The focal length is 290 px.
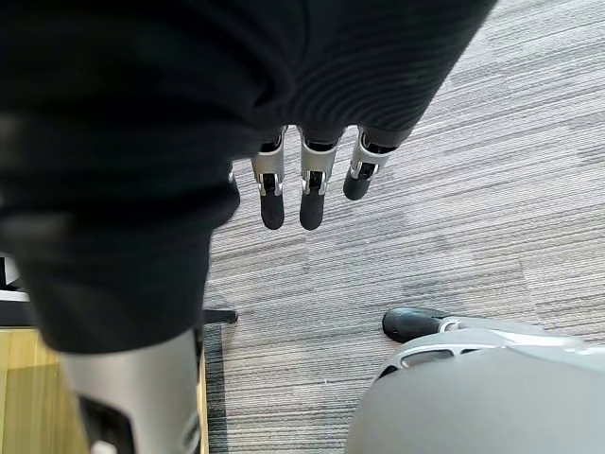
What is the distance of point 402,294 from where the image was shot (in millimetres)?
526

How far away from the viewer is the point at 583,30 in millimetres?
527

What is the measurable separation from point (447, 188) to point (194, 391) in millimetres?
585

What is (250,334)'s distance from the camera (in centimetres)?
59.8

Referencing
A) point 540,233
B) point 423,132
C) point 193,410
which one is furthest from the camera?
point 423,132

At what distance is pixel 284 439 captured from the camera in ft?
1.754

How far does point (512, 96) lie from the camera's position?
1.777 ft

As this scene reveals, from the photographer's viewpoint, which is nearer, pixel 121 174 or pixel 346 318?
pixel 121 174

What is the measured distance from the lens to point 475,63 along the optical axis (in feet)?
1.894

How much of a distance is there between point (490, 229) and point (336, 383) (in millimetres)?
393

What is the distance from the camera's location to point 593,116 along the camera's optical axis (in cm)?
49.2

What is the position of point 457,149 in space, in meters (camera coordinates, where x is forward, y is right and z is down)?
(0.552, 0.314, -0.171)

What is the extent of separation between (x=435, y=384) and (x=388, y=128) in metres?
0.109

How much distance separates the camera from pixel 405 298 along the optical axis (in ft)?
1.720

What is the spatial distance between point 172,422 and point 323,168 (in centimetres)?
12.2

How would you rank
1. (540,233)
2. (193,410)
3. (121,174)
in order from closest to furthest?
(121,174) → (193,410) → (540,233)

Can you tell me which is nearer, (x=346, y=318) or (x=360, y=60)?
(x=360, y=60)

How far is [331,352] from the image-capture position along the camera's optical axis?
543mm

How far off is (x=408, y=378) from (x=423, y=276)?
0.429 meters

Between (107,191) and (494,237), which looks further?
(494,237)

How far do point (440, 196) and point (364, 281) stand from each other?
216mm

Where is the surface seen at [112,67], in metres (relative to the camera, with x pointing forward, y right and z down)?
(0.034, -0.022, -0.021)

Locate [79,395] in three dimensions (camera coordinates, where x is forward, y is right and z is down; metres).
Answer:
(0.049, -0.037, 0.027)
